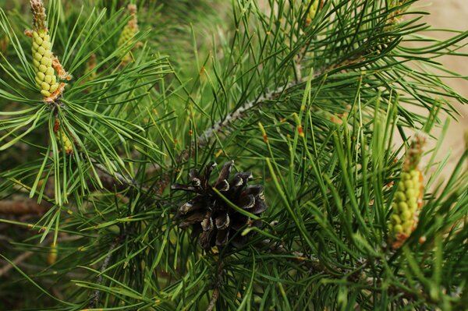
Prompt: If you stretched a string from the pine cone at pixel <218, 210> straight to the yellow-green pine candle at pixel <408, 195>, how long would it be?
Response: 110 millimetres

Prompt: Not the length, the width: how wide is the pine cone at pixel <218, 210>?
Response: 44 millimetres

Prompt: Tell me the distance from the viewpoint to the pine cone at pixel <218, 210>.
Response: 362 millimetres

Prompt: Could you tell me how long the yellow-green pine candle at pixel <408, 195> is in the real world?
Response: 44 millimetres

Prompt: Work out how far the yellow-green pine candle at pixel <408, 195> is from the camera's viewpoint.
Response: 282 millimetres

